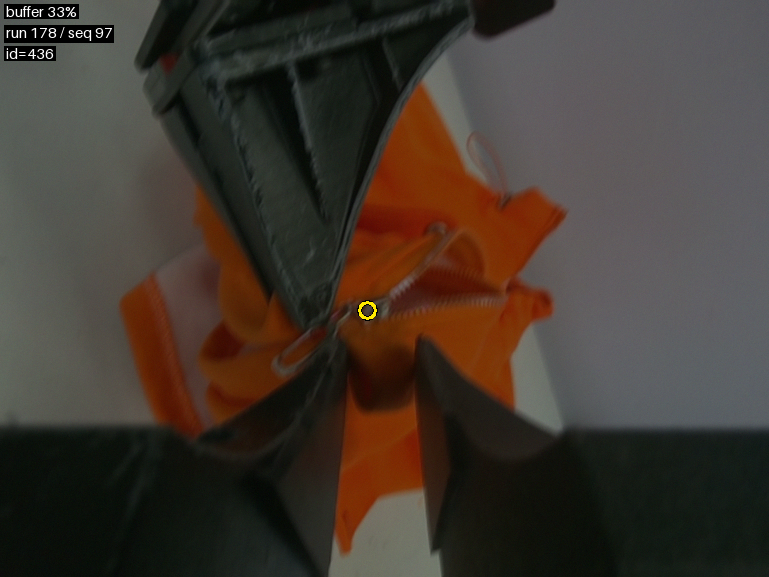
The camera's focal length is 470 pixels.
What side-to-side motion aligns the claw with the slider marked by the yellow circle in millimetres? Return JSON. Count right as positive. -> {"right_mm": -5}
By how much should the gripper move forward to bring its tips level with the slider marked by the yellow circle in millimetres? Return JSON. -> {"result_mm": 17}
